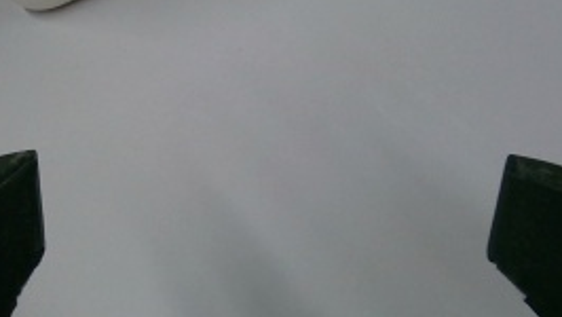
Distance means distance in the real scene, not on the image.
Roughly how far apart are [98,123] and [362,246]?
153 mm

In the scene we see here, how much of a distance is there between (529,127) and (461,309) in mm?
95

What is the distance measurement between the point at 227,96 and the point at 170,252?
93 millimetres

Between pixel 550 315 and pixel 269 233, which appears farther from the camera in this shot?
pixel 269 233

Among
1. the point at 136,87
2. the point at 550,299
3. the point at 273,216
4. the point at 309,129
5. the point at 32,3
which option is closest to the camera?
the point at 550,299

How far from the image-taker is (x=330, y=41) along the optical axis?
0.884 ft

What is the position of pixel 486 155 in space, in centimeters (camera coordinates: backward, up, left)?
(-21.7, 0.2, -9.0)

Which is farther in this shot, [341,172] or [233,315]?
[341,172]

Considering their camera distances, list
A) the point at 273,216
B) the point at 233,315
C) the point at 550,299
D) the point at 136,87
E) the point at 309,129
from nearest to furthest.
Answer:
the point at 550,299
the point at 233,315
the point at 273,216
the point at 309,129
the point at 136,87

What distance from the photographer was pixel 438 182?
0.690 ft

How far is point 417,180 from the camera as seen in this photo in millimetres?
211

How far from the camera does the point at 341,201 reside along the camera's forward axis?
20.7 cm

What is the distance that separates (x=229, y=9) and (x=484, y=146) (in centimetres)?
17.2

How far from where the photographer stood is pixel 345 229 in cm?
20.0

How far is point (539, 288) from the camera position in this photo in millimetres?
80

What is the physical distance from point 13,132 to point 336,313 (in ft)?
0.65

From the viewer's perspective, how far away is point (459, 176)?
0.21 meters

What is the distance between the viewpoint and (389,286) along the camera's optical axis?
18.5cm

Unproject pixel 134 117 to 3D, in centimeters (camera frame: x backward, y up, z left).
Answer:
(-24.5, 2.3, 8.1)

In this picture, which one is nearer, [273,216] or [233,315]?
[233,315]

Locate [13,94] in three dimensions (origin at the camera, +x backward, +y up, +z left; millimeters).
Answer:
(-262, 39, 165)

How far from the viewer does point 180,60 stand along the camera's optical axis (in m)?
0.27

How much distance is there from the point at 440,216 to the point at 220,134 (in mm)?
108
